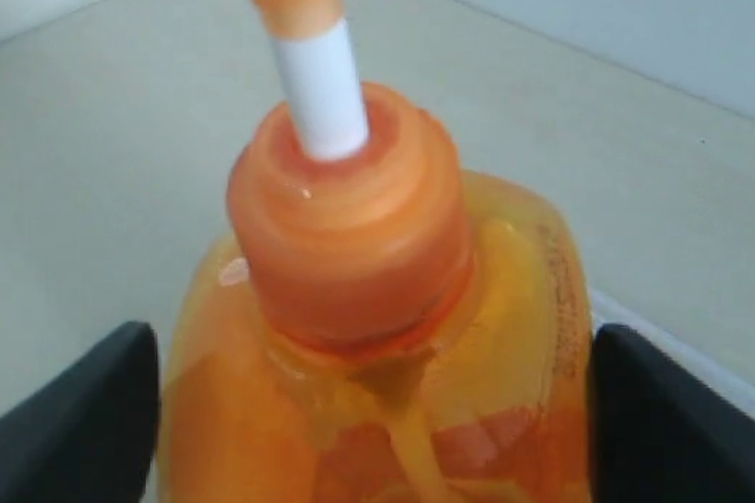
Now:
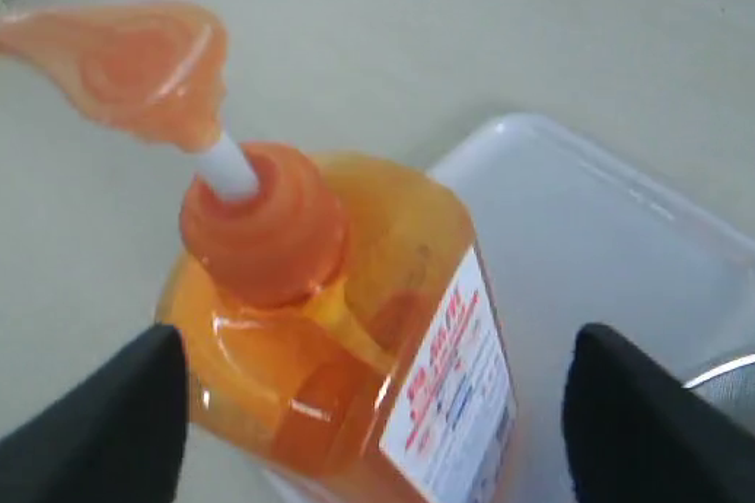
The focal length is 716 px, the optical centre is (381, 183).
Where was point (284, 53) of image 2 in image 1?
[218, 163]
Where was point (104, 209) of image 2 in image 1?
out of view
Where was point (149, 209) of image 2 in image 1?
[27, 340]
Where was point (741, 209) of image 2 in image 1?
out of view
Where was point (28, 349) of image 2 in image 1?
out of view
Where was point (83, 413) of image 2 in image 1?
on the gripper
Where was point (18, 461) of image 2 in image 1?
on the gripper
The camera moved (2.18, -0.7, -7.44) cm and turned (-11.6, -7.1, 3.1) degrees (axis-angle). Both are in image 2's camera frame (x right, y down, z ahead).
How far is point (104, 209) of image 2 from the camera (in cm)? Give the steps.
Match in image 1: out of view, so can't triangulate
Estimated depth ~ 49.0 cm
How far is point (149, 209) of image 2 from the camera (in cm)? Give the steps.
Match in image 1: (27, 340)
Lens distortion: small
Corrected for the turn = (27, 340) rotated by (11.6, 7.1, -3.1) degrees = (143, 204)
Disparity in x = 143 - 149 = -6 px, too small to triangulate
Estimated depth ~ 48.2 cm
